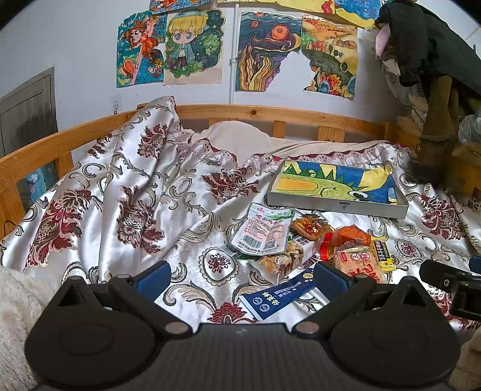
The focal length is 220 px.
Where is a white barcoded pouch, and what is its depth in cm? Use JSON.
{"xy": [265, 230], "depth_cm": 39.9}
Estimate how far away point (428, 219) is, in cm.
43.6
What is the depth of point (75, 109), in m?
0.843
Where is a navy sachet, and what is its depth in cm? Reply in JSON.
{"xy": [278, 296], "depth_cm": 27.5}
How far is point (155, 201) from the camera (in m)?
0.467
